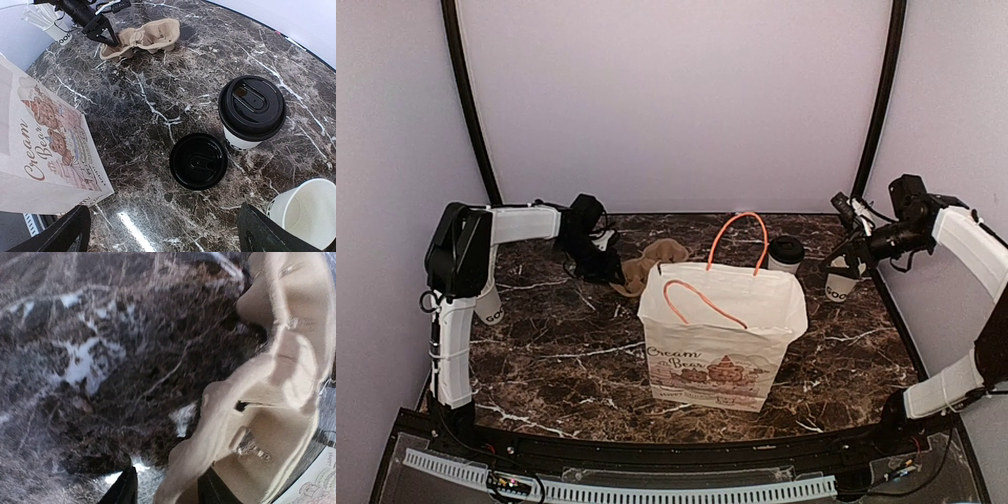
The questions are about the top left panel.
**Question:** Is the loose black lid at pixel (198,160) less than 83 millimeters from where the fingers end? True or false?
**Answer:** false

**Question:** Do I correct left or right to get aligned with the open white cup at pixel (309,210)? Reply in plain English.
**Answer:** Right.

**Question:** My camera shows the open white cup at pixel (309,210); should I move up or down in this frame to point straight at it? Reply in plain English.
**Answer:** Down, in its own frame.

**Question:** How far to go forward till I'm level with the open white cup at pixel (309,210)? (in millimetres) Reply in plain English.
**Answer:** About 58 millimeters.

